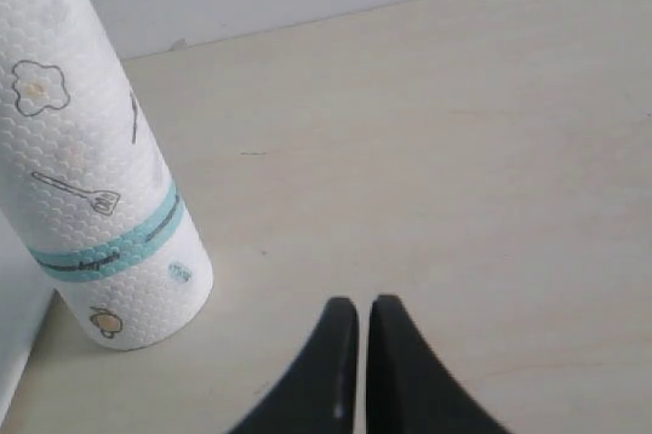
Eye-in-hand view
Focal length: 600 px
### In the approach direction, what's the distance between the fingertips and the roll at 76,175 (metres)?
0.158 metres forward.

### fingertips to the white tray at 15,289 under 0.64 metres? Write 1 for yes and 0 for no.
1

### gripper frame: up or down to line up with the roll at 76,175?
It's down in the gripper's frame.

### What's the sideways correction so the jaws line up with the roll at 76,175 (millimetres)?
From here, 130 millimetres left.

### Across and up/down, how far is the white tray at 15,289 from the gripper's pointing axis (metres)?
Go 0.225 metres left and 0.131 metres down.

